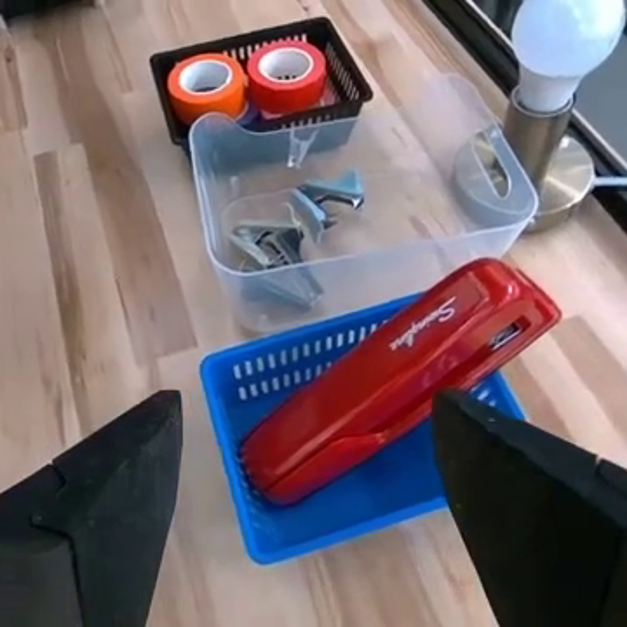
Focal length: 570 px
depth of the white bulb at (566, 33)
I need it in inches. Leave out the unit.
12.5
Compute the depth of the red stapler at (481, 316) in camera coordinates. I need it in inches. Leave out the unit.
9.5
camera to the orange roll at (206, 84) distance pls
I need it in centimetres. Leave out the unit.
46.9
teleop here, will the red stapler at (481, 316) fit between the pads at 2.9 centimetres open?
no
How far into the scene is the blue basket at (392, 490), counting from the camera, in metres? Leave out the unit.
0.323
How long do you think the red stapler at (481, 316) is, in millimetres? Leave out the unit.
165
